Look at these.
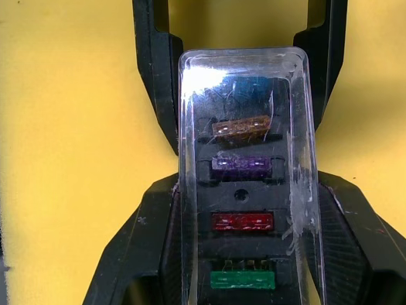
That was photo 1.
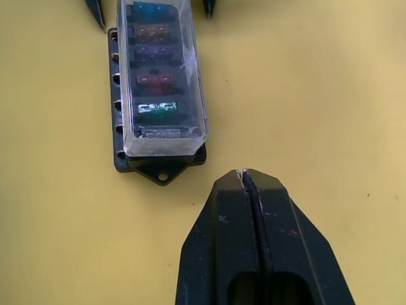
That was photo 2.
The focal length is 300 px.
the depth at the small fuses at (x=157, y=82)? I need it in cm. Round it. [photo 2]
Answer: 16cm.
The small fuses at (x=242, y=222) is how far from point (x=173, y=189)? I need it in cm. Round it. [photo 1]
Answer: 2cm
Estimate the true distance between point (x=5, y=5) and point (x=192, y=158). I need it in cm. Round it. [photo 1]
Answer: It comes to 14cm.
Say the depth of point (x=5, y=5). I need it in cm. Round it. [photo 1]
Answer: 15cm from the camera.
